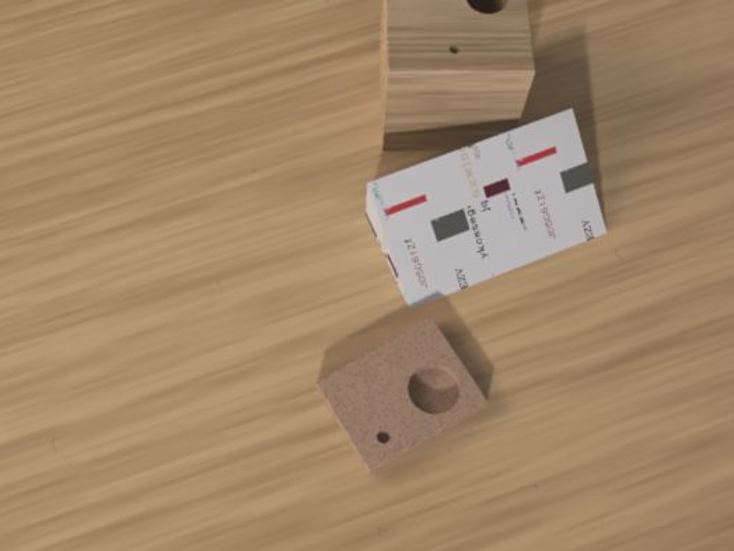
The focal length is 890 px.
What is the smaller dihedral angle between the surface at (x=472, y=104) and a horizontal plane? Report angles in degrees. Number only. 90
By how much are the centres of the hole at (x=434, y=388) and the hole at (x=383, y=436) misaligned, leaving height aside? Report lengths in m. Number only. 0.031
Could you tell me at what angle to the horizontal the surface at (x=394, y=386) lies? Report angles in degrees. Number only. 0
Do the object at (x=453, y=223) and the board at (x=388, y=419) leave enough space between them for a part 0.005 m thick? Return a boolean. true
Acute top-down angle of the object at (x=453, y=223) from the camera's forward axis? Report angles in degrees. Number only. 64
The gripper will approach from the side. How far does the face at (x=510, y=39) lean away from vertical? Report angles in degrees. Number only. 90
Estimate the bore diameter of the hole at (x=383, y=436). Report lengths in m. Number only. 0.006
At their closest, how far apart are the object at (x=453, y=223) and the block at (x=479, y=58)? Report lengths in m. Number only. 0.006
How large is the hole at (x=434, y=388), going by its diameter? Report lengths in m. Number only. 0.023
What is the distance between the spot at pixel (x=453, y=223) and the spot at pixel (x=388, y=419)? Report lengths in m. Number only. 0.095
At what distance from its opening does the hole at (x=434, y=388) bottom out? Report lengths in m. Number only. 0.006
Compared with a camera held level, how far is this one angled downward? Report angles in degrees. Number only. 66
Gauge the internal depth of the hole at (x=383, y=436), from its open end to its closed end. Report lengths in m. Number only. 0.004
